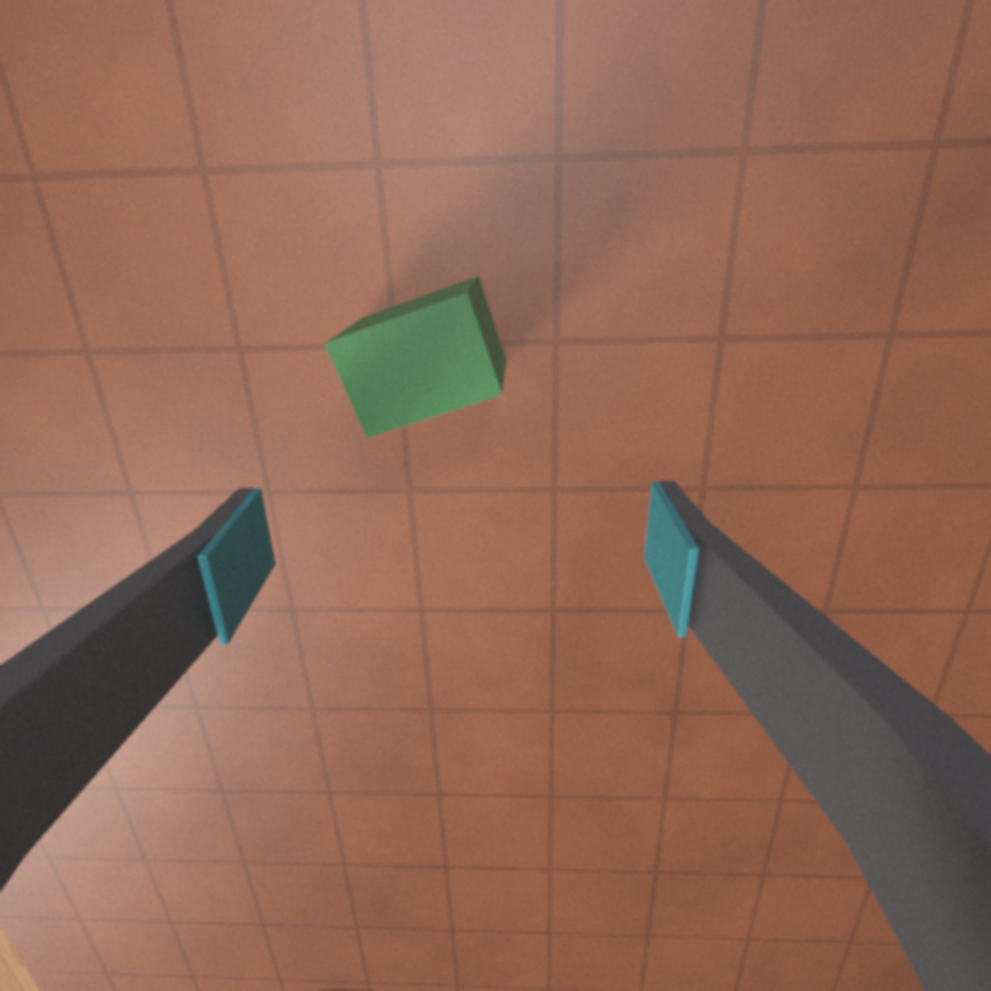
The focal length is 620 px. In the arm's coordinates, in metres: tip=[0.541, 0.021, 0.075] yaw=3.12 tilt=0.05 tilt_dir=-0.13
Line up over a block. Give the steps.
Block: at (420, 358)
Going straight down, the gripper lands at: (473, 451)
Offset right in the picture ≈ -0.009 m
Offset up in the picture ≈ 0.041 m
Picture right, in the arm's axes = (cos(yaw), sin(yaw)) = (cos(3.12), sin(3.12)) = (-1.000, 0.022)
Picture up, in the arm's axes = (-sin(yaw), cos(yaw)) = (-0.022, -1.000)
Move = offset right · picture right + offset up · picture up = -0.009 · (-1.000, 0.022) + 0.041 · (-0.022, -1.000) = (0.008, -0.041) m
Target = tip + move = (0.541, 0.021) + (0.008, -0.041) = (0.549, -0.020) m
Distance to move = √(0.008² + (-0.041)²) = 0.042 m
Already lined up (within 0.02 m)? 0.042 ≥ 0.02, so no
